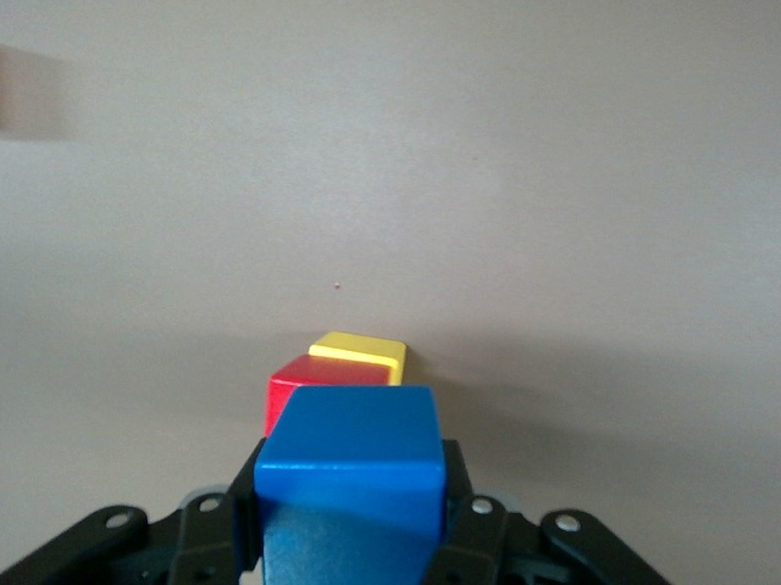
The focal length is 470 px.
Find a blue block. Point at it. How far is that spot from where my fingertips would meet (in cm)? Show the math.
Where the fingertips would meet: at (362, 466), depth ~ 16.4 cm
Blue block: at (350, 462), depth ~ 12.4 cm
Ahead = object depth - fingertip depth = 12.4 - 16.4 = -4.0 cm
Right of the fingertips ~ 0.0 cm
Down from the fingertips ~ -1.5 cm
Distance = sqrt(ahead**2 + right**2 + down**2) = sqrt((-4.0)**2 + 0.0**2 + (-1.5)**2) = 4.3 cm
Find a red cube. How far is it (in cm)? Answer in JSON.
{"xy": [308, 371], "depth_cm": 22.3}
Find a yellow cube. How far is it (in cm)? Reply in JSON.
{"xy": [343, 346], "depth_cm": 26.8}
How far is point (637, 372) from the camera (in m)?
0.287
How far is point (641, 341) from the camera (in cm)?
28.5
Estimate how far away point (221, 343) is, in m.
0.311
